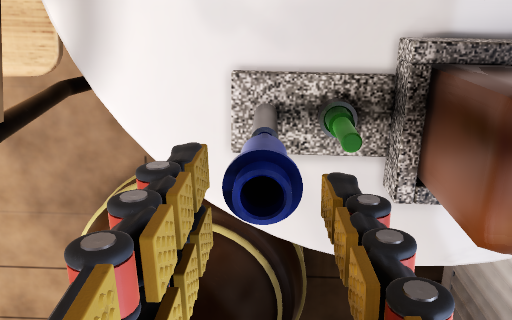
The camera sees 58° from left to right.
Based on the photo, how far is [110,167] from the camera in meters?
1.127

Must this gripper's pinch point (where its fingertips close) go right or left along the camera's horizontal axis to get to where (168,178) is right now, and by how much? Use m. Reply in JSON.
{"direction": "left", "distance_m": 0.030}

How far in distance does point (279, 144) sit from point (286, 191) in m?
0.045

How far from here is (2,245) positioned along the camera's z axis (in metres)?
1.205

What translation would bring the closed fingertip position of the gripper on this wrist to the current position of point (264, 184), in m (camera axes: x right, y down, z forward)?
(0.001, -0.009, 0.049)

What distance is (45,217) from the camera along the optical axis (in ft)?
3.856

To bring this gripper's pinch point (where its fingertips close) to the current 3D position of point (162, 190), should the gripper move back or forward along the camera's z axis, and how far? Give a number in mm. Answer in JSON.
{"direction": "back", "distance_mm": 33}

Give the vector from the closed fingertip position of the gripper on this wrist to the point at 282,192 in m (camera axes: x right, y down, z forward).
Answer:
(0.008, -0.007, 0.032)

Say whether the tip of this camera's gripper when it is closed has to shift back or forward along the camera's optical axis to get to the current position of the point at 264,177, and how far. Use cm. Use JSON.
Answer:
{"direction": "forward", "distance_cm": 4.8}

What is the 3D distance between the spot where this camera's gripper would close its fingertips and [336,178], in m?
0.031

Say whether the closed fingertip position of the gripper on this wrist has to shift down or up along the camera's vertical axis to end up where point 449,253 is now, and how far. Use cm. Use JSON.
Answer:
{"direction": "down", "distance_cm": 5.4}

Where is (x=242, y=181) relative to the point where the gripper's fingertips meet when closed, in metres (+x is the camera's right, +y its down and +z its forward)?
(-0.009, -0.012, 0.018)

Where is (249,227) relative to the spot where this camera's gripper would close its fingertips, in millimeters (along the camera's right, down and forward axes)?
(-17, 119, 790)

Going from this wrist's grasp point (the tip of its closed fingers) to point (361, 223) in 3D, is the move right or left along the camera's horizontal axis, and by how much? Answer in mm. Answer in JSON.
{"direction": "right", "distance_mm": 28}

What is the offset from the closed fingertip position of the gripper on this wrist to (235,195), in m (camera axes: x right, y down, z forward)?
(-0.012, -0.006, 0.020)

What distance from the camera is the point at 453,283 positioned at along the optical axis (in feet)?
3.232

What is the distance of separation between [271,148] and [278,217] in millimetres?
37

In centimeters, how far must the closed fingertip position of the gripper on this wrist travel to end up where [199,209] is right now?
2.9

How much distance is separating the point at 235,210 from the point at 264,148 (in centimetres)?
3.0

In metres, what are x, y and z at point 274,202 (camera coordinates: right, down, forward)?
(0.008, 0.018, 0.201)
